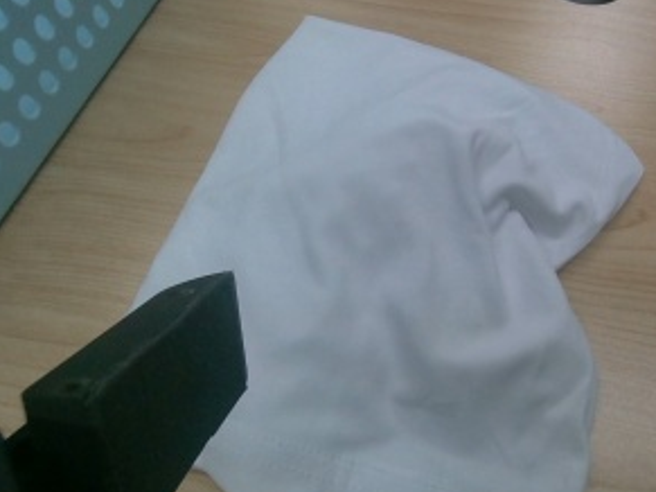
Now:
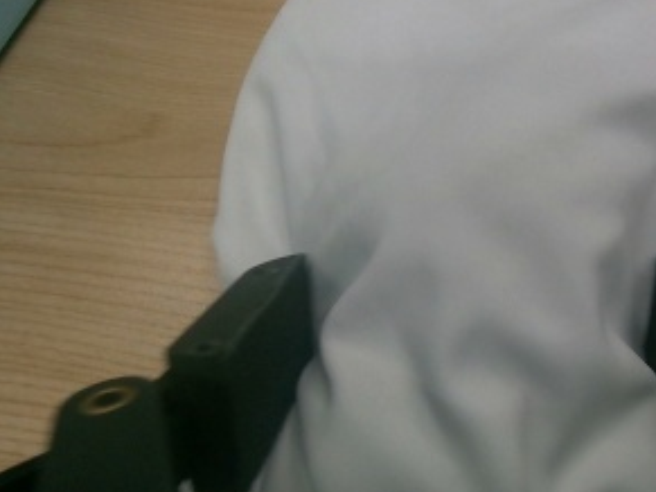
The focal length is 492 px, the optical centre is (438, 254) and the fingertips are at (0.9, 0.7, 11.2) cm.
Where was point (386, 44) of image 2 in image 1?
[318, 91]
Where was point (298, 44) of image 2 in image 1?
[270, 89]
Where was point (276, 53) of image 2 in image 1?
[257, 94]
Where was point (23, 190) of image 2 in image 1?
[109, 165]
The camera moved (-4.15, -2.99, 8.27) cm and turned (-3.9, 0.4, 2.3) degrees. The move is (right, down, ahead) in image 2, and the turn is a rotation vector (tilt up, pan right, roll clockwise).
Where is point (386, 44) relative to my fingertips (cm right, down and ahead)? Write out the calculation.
Same point in image 1: (318, 91)
Lens distortion: small
With the camera's turn undone = (318, 91) rotated by (3.9, -0.4, -2.3) degrees = (304, 58)
Parallax in x = 304 - 386 = -82 px
Pixels from centre = 304 - 438 = -134 px
Depth = (focal length * move right - pixels from centre * move ahead) / parallax = (492 * (-4.15) - (-134) * 8.27) / (-82) = (-2041.8 - (-1108.18)) / (-82) = -933.62 / (-82) = 11.4 cm
Right of the camera = (x - centre x) * depth / focal length = (386 - 438) * 11.4 / 492 = -1.2 cm
Down from the camera = (y - centre y) * depth / focal length = (44 - 254) * 11.4 / 492 = -4.9 cm
Offset = (right, down, depth) - fingertips = (-1.2, -4.9, 11.4) - (0.9, 0.7, 11.2) = (-2.1, -5.6, 0.2) cm
Would the fingertips close on that exact spot? no
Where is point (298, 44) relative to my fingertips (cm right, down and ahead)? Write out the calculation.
Same point in image 1: (270, 89)
Lens distortion: small
With the camera's turn undone = (270, 89) rotated by (3.9, -0.4, -2.3) degrees = (254, 58)
Parallax in x = 254 - 298 = -44 px
Pixels from centre = 254 - 438 = -184 px
Depth = (focal length * move right - pixels from centre * move ahead) / parallax = (492 * (-4.15) - (-184) * 8.27) / (-44) = (-2041.8 - (-1521.68)) / (-44) = -520.12 / (-44) = 11.8 cm
Right of the camera = (x - centre x) * depth / focal length = (298 - 438) * 11.8 / 492 = -3.4 cm
Down from the camera = (y - centre y) * depth / focal length = (44 - 254) * 11.8 / 492 = -5.0 cm
Offset = (right, down, depth) - fingertips = (-3.4, -5.0, 11.8) - (0.9, 0.7, 11.2) = (-4.3, -5.7, 0.6) cm
Would the fingertips close on that exact spot? no
